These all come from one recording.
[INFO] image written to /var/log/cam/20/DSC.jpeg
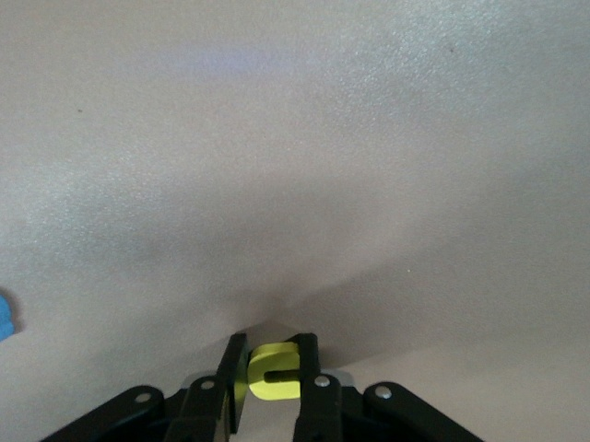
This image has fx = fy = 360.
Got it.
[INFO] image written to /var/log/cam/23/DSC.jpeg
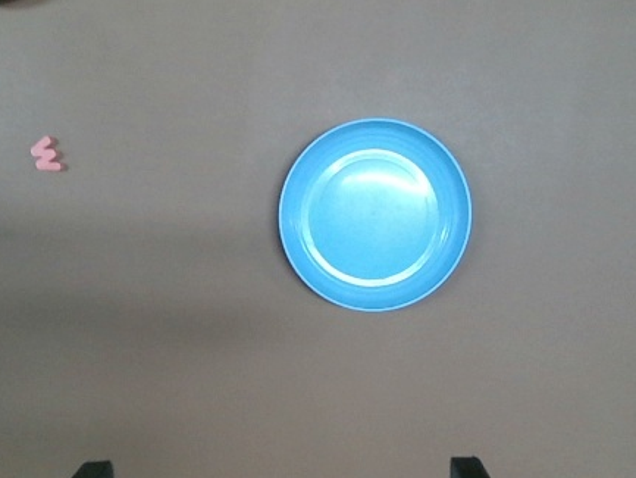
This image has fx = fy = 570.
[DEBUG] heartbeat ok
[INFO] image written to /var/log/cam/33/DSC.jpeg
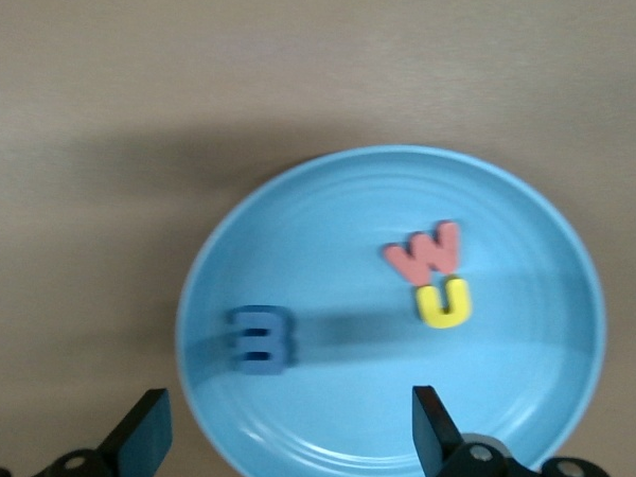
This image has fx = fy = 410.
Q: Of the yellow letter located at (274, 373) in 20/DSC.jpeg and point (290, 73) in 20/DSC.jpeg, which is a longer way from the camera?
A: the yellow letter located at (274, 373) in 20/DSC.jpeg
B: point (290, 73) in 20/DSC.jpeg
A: A
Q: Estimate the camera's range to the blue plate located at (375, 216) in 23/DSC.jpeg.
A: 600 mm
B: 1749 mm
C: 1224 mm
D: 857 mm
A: A
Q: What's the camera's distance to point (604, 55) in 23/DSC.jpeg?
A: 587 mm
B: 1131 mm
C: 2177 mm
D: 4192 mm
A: A
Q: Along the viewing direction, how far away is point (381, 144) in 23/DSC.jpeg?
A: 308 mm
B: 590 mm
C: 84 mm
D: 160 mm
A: B
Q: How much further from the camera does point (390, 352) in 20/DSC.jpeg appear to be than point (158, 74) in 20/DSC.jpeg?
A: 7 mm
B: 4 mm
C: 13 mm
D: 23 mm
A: D
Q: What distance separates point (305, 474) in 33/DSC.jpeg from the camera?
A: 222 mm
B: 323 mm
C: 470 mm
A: A
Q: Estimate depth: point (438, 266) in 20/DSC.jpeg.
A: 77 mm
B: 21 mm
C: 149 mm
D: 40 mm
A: C
